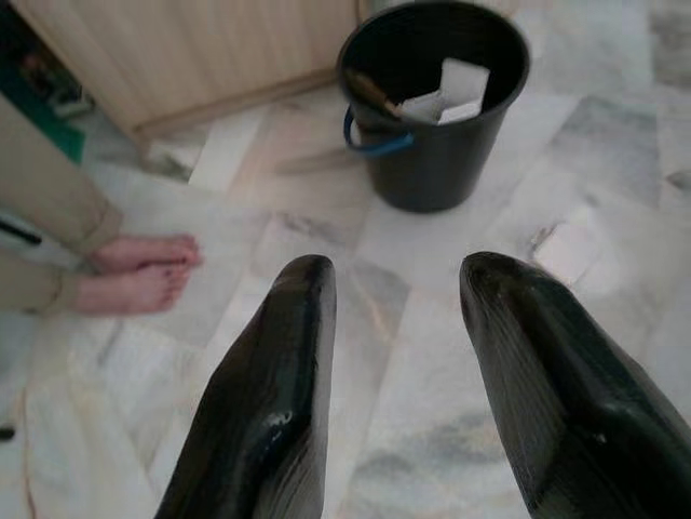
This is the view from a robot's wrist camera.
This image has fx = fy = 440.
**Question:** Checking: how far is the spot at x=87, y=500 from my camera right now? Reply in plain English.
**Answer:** The camera is 73.3 cm from the spot at x=87, y=500.

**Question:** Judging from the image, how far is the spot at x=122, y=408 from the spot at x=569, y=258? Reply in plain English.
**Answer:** The distance is about 86.7 cm.

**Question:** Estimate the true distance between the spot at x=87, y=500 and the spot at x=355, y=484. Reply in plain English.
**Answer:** About 45.2 cm, straight-line.

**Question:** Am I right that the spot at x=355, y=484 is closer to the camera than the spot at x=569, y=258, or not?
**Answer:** Yes.

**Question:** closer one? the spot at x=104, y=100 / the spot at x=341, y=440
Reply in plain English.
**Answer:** The spot at x=341, y=440 sits closer.

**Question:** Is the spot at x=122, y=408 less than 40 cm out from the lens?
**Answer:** No.

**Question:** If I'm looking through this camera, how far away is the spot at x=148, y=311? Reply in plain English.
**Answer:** Roughly 85.6 cm from the viewpoint.

